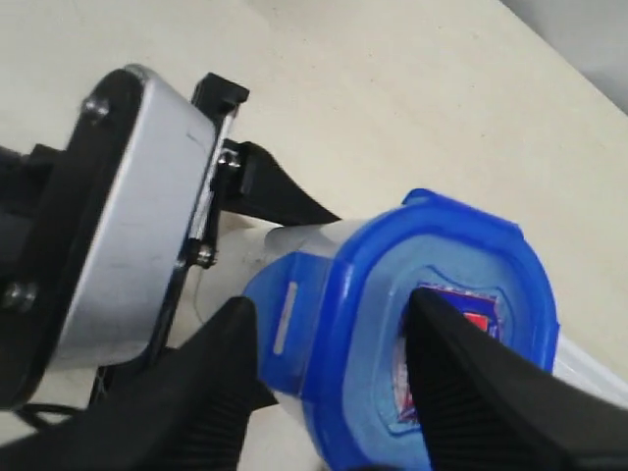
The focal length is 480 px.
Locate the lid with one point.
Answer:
(441,295)

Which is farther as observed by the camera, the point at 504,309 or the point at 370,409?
the point at 504,309

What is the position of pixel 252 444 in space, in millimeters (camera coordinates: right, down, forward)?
(-35, 129, 277)

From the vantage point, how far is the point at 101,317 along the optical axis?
114 mm

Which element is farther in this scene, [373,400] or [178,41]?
[178,41]

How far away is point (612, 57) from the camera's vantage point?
41.4 cm

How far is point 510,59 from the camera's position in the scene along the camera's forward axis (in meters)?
0.408

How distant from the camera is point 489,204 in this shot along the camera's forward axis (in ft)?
1.195

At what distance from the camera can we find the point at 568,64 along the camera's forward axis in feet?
1.395

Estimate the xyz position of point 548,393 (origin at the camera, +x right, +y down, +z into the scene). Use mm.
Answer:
(34, 26, 70)

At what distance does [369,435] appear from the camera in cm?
11.2

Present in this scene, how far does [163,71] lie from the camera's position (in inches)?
12.60

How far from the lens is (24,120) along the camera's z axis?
0.945ft

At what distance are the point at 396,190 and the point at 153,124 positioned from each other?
25.0 cm

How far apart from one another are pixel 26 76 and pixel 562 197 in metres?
0.387

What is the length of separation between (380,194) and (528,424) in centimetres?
28.4

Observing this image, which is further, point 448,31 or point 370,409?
point 448,31

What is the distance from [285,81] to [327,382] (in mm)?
271
